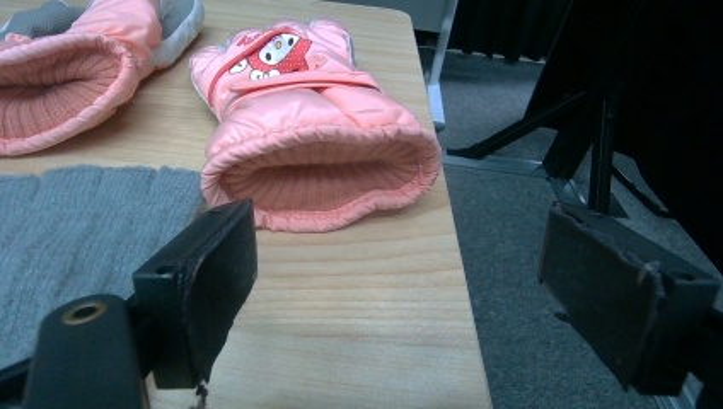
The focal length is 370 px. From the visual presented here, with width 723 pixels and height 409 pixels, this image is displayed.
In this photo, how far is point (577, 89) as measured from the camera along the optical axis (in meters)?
1.139

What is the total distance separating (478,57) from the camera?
2.090 m

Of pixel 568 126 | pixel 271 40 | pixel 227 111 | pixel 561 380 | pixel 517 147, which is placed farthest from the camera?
pixel 517 147

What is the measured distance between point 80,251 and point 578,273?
0.510 ft

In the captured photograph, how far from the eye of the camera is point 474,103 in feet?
5.405

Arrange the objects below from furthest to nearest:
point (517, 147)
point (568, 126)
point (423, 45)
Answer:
point (423, 45) > point (517, 147) > point (568, 126)

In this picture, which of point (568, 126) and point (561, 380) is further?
point (568, 126)

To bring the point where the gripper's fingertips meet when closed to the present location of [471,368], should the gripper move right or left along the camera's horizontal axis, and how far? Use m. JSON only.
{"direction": "right", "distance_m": 0.029}

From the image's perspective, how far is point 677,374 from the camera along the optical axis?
6.3 centimetres

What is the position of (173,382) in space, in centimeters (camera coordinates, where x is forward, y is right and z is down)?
(6.5, -3.3, 3.2)

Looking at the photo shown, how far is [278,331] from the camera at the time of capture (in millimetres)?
129

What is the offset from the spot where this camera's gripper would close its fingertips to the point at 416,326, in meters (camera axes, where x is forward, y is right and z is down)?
(0.024, 0.012, 0.039)

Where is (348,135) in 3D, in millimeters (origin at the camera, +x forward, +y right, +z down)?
(136, -4, -25)

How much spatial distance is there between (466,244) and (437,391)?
3.017ft

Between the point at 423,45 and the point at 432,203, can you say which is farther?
the point at 423,45

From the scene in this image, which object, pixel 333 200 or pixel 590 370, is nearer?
pixel 333 200

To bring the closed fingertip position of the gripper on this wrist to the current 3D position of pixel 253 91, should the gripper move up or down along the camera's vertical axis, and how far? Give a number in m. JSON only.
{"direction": "up", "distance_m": 0.057}

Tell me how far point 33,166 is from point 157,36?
0.368 feet

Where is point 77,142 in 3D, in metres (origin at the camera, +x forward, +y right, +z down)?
(0.195, -0.150, -0.033)

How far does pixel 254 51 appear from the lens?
0.211 m

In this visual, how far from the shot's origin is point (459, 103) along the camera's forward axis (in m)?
1.619

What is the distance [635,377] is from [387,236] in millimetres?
112

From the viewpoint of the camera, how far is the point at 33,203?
0.148 meters

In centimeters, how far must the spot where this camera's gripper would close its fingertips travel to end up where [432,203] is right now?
8.1

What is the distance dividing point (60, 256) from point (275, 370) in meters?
0.085

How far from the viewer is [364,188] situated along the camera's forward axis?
166mm
